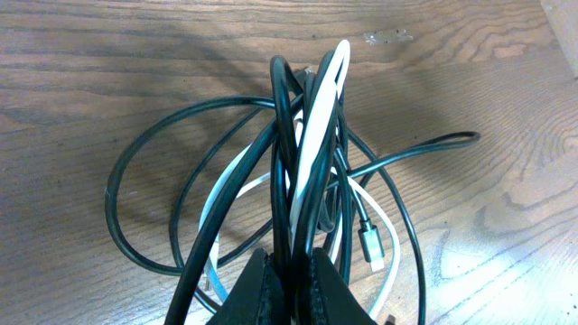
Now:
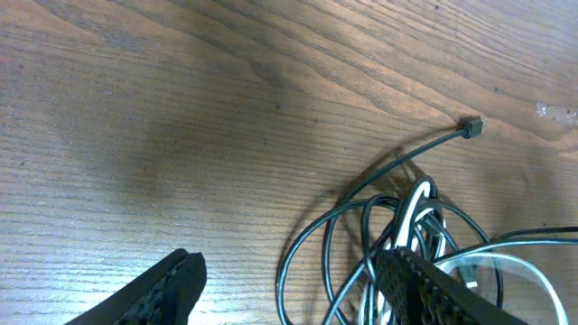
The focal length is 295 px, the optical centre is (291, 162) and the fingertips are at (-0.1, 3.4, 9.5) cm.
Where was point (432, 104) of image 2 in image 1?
[248, 75]
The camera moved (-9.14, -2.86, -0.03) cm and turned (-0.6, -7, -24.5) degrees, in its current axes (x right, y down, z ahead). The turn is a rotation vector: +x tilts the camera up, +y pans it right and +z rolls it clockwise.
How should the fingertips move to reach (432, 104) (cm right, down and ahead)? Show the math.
Match in image 1: (248, 75)
Lens distortion: small
With the camera's turn undone = (248, 75) rotated by (0.6, 7, 24.5) degrees = (324, 70)
Disparity in x = 324 - 432 = -108 px
Pixels from centre = 324 - 291 = 33 px
Depth = (focal length · move right - pixels from centre · move ahead) / disparity = (295 · (-9.14) - 33 · (-0.03)) / (-108) = (-2696.3 - (-0.99)) / (-108) = -2695.31 / (-108) = 25.0 cm
Right of the camera ≈ 12.1 cm
Down from the camera ≈ -5.0 cm
Offset = (right, down, depth) - fingertips = (12.1, -5.0, 25.0) - (-0.1, 3.4, 9.5) = (12.2, -8.4, 15.5) cm
Between the fingers? no
